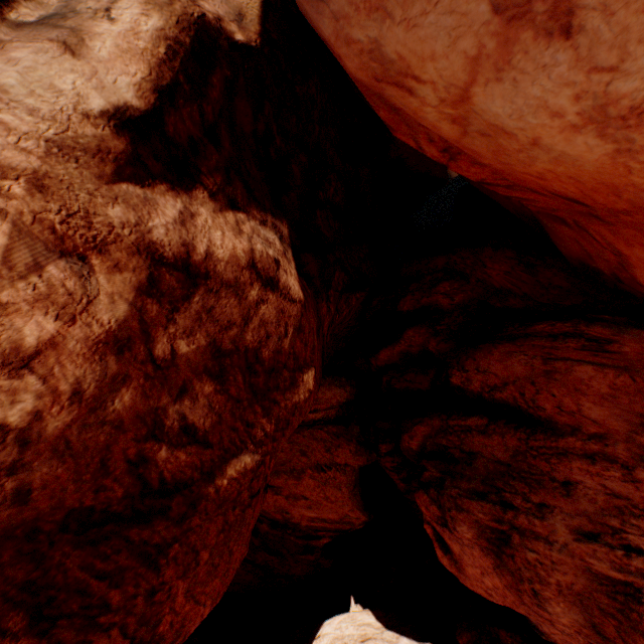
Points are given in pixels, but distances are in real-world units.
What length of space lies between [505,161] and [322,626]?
508 inches

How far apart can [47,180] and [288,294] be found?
3.66 m

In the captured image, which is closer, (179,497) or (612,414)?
(179,497)

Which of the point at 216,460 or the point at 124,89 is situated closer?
the point at 124,89

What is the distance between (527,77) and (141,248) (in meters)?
4.26

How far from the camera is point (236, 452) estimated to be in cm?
530

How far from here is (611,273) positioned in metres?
6.27

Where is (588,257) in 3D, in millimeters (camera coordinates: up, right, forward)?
(1304, 5347, 6469)

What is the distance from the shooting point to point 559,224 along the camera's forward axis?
6348 millimetres

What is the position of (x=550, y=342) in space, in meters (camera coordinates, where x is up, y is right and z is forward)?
(-0.43, 4.79, 6.74)

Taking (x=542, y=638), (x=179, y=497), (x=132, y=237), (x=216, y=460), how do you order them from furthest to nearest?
(x=542, y=638) → (x=216, y=460) → (x=179, y=497) → (x=132, y=237)

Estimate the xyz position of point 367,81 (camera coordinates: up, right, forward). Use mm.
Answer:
(3213, 610, 4293)

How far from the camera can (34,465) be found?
2.90 metres

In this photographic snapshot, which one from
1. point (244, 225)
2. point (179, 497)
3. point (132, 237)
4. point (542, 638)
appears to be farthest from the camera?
point (542, 638)

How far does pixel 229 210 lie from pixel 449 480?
292 inches

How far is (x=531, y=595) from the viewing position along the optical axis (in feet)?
19.9

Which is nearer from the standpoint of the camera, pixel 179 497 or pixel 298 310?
pixel 179 497

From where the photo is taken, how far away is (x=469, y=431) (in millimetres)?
7391

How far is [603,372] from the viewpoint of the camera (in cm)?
621

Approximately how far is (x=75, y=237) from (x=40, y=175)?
24.6 inches

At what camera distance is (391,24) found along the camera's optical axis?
10.8ft

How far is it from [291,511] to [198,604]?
6.72 meters

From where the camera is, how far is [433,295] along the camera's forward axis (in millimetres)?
8789
